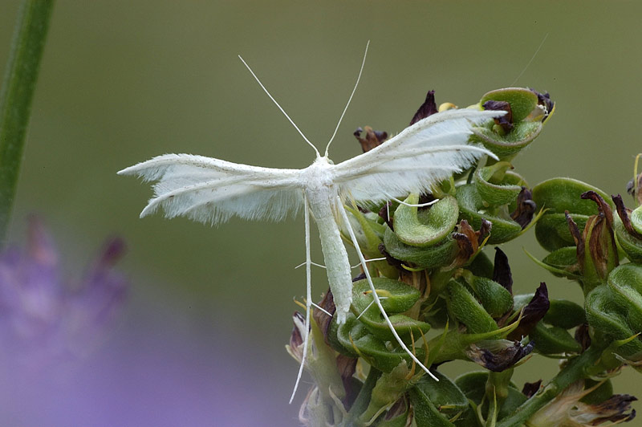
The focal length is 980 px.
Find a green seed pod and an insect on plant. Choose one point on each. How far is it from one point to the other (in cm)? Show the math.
Green seed pod: pixel (557, 207), depth ≈ 6.4 cm
Insect on plant: pixel (317, 189), depth ≈ 6.9 cm
Gap in the image plane ≈ 1.6 cm
Depth gap = 6.9 − 6.4 = 0.5 cm
Straight-line distance = √(gap in the image plane² + depth gap²) = √(1.6² + 0.5²) = 1.7 cm
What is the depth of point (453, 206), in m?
0.06
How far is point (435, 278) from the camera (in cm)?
6.1
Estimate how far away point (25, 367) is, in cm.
5.3
